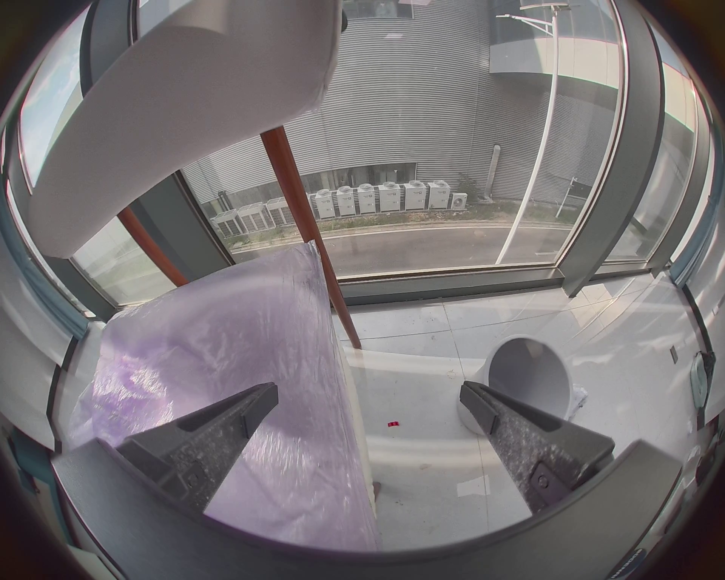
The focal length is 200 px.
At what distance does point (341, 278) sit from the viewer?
727 millimetres

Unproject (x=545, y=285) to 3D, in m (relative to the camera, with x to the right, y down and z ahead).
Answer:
(0.813, -0.021, 0.682)

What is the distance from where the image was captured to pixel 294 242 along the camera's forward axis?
60.7cm

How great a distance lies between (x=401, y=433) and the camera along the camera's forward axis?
1.484ft

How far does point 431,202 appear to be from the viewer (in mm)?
509

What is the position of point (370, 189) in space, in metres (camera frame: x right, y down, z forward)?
(0.020, -0.262, 0.479)

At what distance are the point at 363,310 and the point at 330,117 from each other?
0.591 metres

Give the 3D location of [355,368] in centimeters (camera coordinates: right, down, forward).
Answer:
(-2.3, 24.3, 58.5)

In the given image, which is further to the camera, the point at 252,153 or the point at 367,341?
the point at 367,341

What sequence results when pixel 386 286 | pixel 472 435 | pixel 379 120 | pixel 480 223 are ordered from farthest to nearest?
pixel 386 286
pixel 480 223
pixel 472 435
pixel 379 120

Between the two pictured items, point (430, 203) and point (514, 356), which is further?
point (430, 203)

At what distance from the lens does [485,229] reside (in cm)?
57.5

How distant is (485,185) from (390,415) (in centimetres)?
69.8

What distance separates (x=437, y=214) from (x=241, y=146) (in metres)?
0.555

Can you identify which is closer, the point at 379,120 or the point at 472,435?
the point at 379,120

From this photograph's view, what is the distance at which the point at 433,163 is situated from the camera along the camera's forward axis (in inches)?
16.65

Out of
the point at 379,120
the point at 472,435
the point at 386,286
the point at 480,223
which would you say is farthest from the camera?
the point at 386,286

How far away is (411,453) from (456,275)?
0.610 meters

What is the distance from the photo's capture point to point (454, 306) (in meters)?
0.688

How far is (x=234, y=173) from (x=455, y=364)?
32.70 inches

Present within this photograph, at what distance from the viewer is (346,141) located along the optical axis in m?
0.382

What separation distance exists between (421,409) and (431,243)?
1.670 feet

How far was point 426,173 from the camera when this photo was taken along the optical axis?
0.445m
